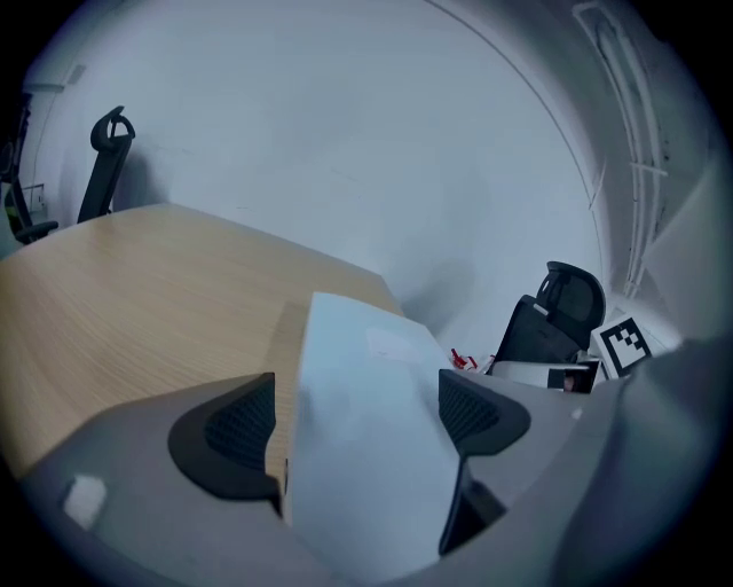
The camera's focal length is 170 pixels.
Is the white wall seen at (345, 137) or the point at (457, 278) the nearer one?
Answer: white wall seen at (345, 137)
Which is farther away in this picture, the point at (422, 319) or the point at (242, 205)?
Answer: point at (422, 319)
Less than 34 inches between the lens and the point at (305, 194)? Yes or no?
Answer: Yes
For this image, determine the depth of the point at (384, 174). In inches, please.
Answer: 22.1
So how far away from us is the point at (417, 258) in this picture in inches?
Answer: 29.3
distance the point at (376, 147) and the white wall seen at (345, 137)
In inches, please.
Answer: 4.5
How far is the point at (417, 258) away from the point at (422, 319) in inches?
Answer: 13.9
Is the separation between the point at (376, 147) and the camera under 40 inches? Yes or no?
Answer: Yes
